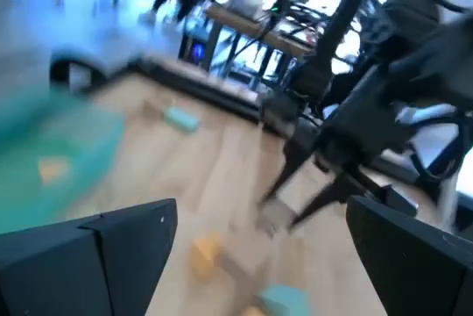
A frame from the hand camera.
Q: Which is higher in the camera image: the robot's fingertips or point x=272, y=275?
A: In the camera image, the robot's fingertips appear higher than point x=272, y=275.
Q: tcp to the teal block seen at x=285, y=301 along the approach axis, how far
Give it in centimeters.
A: The fingertips would come level with the teal block seen at x=285, y=301 after a forward move of 12.5 centimeters.
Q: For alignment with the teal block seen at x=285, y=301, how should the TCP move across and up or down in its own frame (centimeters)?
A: The sideways and vertical offset from the gripper's axis to the teal block seen at x=285, y=301 is 3.9 centimeters right and 17.7 centimeters down.
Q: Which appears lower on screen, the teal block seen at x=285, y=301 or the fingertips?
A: The teal block seen at x=285, y=301 is lower in the image.
